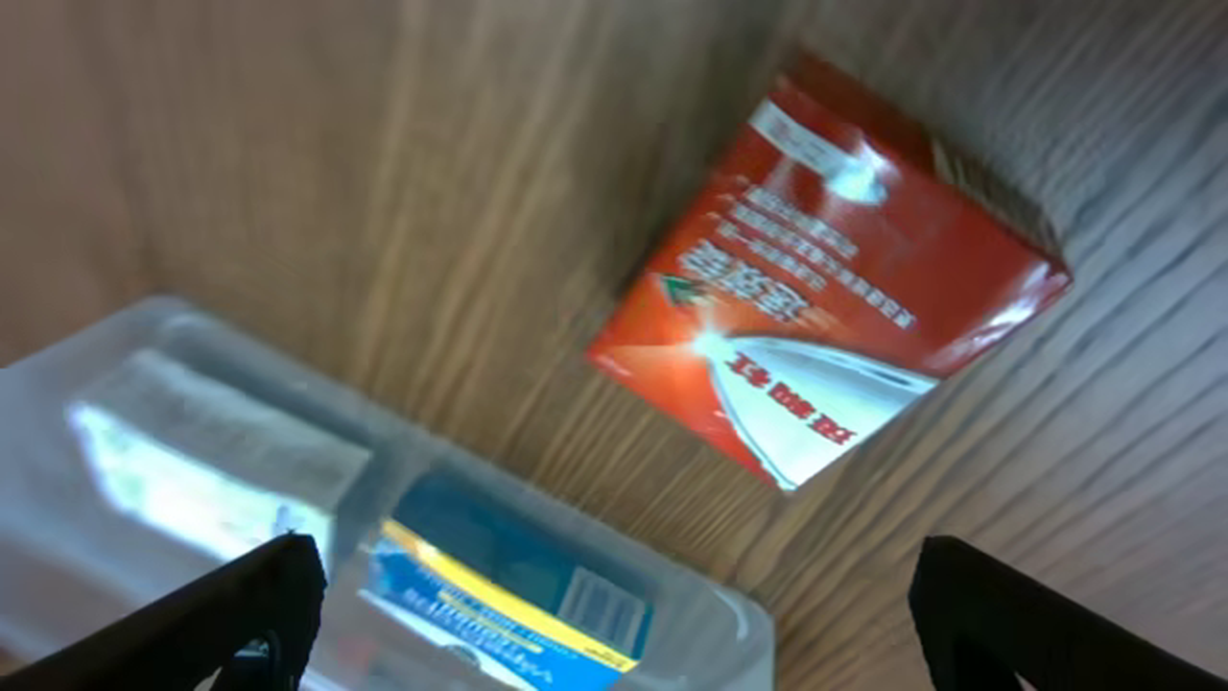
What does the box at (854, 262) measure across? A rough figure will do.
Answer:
approx. 68 millimeters
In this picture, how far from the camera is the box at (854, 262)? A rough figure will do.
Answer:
approx. 130 millimeters
